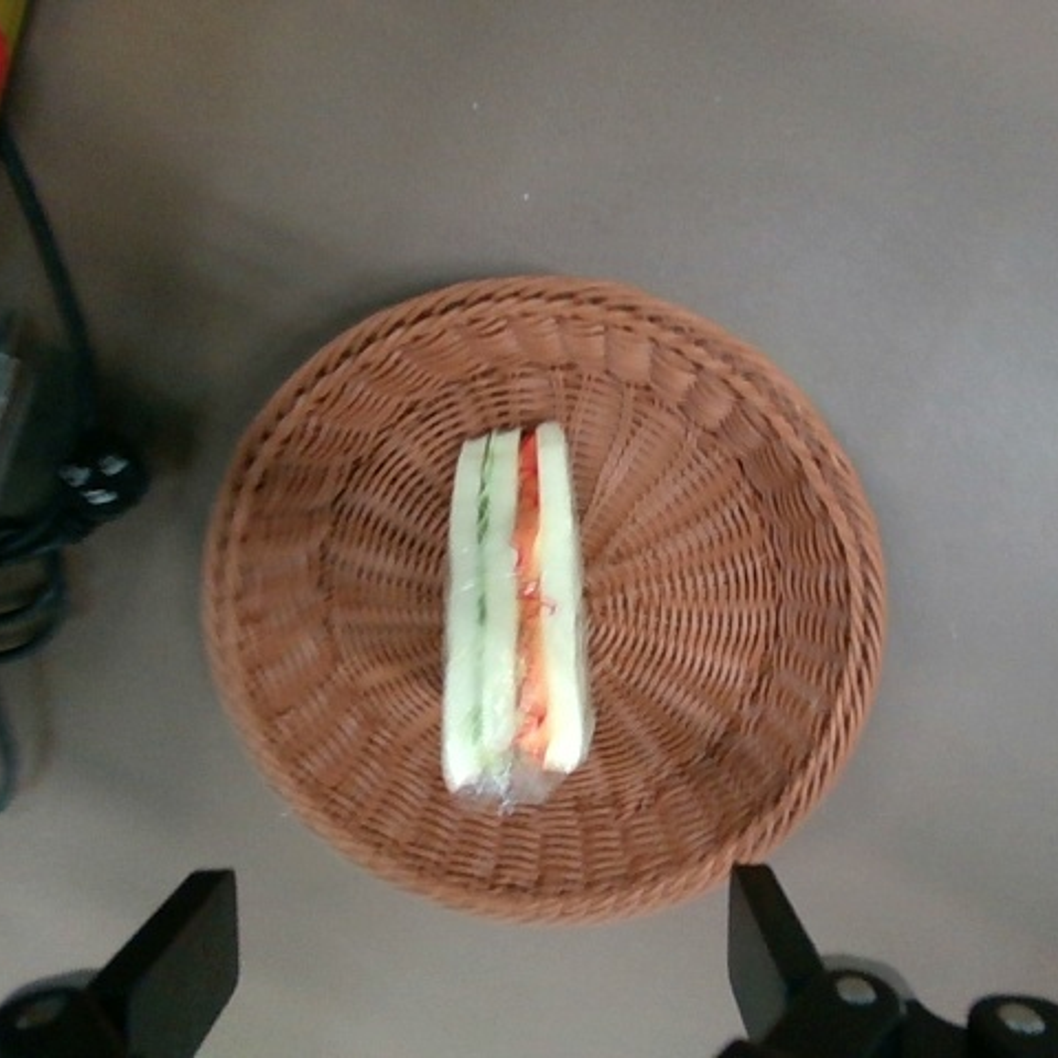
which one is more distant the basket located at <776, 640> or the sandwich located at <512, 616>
The basket
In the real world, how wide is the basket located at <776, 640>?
289 mm
